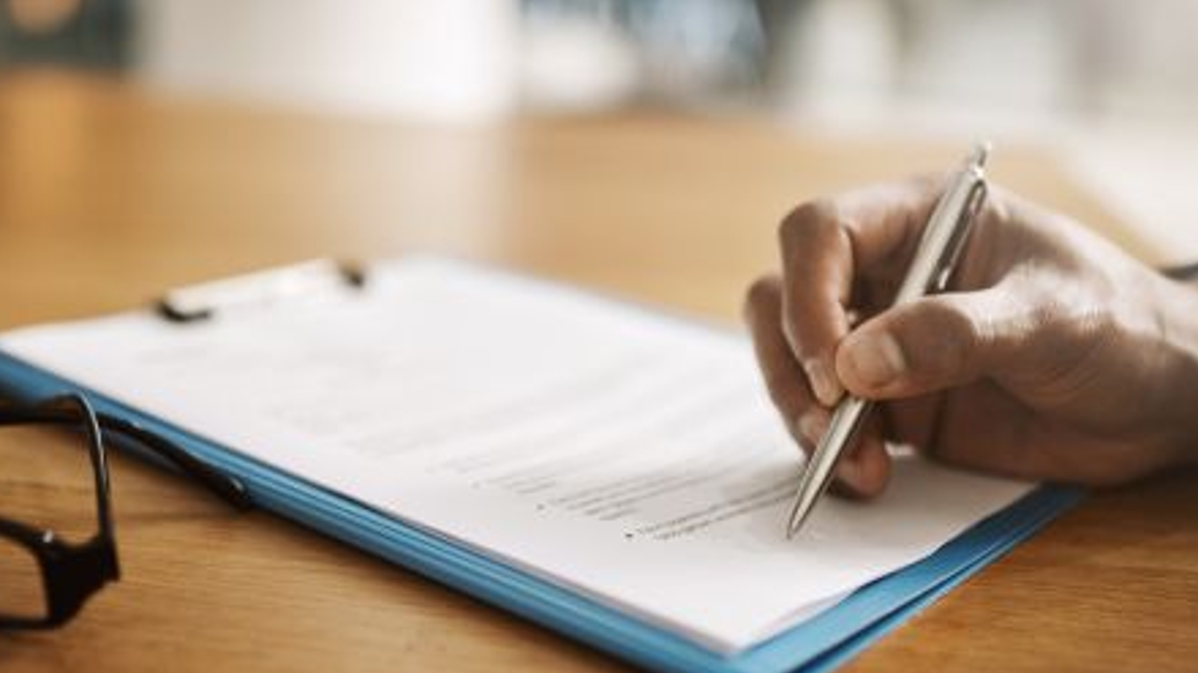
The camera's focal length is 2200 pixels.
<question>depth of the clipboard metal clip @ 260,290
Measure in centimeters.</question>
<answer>Maybe 70.7 centimeters.</answer>
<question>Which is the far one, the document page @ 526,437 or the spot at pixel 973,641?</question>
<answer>That would be the document page @ 526,437.</answer>
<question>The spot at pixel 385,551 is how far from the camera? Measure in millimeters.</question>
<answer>I'd say 521 millimeters.</answer>
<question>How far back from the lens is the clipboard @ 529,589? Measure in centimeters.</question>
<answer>The camera is 49.8 centimeters from the clipboard @ 529,589.</answer>
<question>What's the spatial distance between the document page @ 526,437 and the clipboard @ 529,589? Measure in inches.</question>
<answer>Somewhere around 3.9 inches.</answer>
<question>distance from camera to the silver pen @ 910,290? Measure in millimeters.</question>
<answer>Roughly 570 millimeters.</answer>
